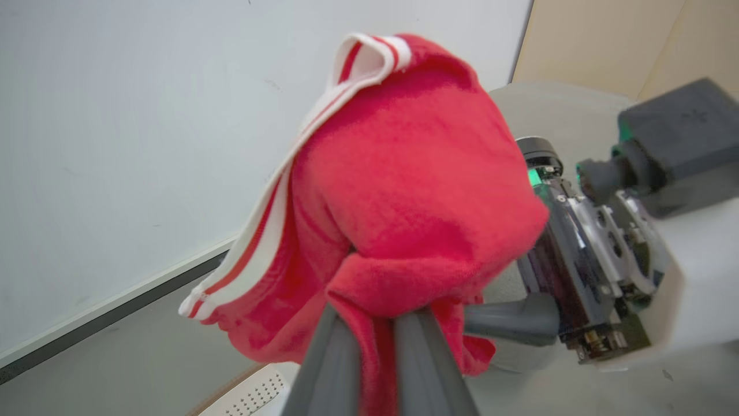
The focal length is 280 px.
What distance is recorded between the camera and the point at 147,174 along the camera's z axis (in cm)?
57.6

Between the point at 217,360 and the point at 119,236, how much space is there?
34.5 cm

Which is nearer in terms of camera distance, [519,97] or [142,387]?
[142,387]

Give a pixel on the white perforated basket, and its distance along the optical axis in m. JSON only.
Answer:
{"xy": [253, 395], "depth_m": 0.459}

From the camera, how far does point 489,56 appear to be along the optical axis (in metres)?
1.307

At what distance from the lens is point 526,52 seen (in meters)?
1.275

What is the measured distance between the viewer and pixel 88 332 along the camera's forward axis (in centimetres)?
61.4

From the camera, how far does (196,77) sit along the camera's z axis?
1.835 ft

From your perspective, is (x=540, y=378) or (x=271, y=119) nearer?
(x=540, y=378)

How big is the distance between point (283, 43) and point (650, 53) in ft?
4.513

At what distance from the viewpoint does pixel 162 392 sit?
55.2 centimetres

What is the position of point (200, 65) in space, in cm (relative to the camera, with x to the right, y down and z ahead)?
(-34.6, -31.6, 55.5)

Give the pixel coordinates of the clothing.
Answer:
(405, 190)

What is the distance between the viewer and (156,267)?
0.675 meters

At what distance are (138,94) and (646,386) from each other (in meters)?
1.198

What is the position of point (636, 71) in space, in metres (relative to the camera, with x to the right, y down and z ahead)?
(1.077, -0.604, 1.075)

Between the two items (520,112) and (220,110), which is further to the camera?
(520,112)

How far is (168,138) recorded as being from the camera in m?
0.573

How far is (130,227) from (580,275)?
0.781 metres
